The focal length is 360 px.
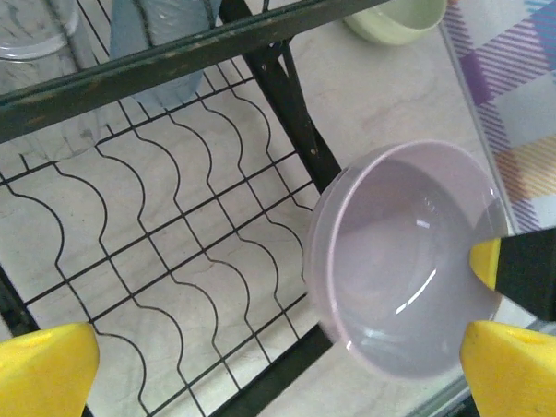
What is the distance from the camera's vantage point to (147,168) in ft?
1.11

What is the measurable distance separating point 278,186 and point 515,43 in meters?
0.46

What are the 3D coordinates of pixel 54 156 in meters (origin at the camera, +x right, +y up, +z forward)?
(-0.183, 0.043, 0.292)

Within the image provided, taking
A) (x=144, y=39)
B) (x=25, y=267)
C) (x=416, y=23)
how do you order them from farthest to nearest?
1. (x=416, y=23)
2. (x=25, y=267)
3. (x=144, y=39)

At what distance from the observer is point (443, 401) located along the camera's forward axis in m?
0.43

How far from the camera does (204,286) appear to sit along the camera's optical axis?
345 mm

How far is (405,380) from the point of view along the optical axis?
0.22m

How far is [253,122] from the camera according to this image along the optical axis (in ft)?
1.26

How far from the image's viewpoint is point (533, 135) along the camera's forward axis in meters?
0.56

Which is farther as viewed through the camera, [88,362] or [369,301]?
[369,301]

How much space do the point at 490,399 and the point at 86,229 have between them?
0.31 m

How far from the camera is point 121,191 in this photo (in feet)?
1.06

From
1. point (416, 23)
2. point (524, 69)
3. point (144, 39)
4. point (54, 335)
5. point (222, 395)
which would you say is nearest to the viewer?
point (54, 335)

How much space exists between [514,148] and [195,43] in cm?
63.4

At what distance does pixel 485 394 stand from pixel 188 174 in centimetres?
31.2

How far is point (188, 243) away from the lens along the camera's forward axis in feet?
1.13

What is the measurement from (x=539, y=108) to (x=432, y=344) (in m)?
0.48

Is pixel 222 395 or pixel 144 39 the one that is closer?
pixel 144 39

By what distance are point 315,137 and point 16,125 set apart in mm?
277

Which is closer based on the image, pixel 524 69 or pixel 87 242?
pixel 87 242

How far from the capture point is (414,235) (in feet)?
0.92

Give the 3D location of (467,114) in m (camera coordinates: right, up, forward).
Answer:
(0.284, 0.141, 0.541)

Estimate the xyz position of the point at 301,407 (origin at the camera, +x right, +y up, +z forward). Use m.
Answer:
(0.023, -0.200, 0.365)
